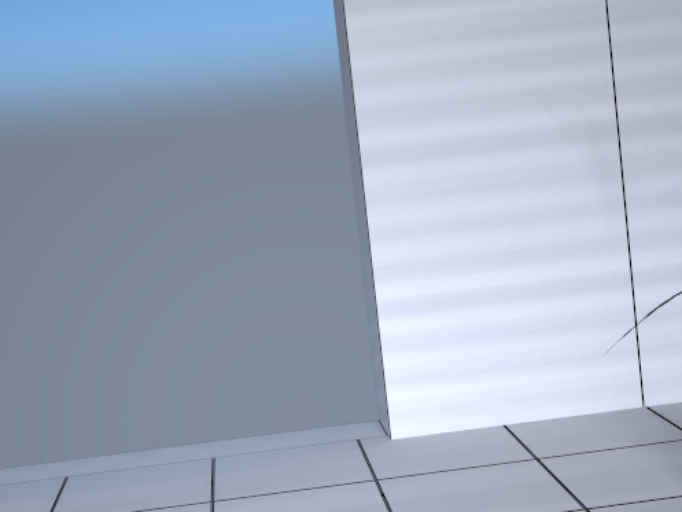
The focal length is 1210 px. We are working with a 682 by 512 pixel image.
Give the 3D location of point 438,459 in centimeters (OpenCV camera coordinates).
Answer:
(37, 77, 466)

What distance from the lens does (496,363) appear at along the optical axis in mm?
5015

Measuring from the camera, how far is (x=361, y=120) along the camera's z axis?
486cm

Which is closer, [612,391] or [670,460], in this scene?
[670,460]

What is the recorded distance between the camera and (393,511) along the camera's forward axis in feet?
13.5

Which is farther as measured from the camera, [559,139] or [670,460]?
[559,139]

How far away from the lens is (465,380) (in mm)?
5010

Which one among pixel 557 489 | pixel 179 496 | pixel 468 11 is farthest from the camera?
pixel 468 11

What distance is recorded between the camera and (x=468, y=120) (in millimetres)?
4903

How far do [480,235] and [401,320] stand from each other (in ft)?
1.56

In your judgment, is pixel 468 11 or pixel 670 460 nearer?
pixel 670 460

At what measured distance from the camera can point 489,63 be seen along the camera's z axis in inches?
193

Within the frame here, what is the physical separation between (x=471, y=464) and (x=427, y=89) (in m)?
1.49

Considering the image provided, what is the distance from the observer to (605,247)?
197 inches

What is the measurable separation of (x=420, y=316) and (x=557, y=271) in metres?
0.60

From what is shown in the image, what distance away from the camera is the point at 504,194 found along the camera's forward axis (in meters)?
4.95

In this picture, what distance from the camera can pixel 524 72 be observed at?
4908 mm

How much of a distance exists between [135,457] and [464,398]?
1.42 metres

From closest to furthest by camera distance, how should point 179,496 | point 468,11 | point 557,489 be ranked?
1. point 557,489
2. point 179,496
3. point 468,11

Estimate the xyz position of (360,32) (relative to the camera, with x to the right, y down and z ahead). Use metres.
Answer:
(0.08, -0.90, 4.83)

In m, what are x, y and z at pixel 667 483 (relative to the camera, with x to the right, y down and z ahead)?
(1.09, 0.76, 4.09)

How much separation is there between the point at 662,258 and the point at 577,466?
1.10 meters

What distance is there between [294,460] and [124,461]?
2.56 ft
